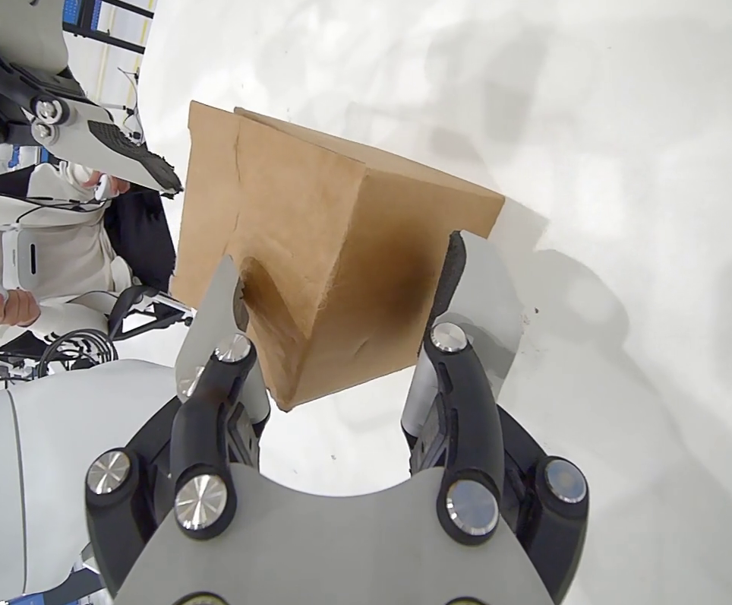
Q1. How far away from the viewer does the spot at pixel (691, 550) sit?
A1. 11.0cm

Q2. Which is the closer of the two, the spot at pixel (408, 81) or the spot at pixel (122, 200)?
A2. The spot at pixel (408, 81)

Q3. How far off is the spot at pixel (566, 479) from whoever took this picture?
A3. 7.2cm

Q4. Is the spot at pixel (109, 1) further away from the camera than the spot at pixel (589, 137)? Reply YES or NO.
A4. YES

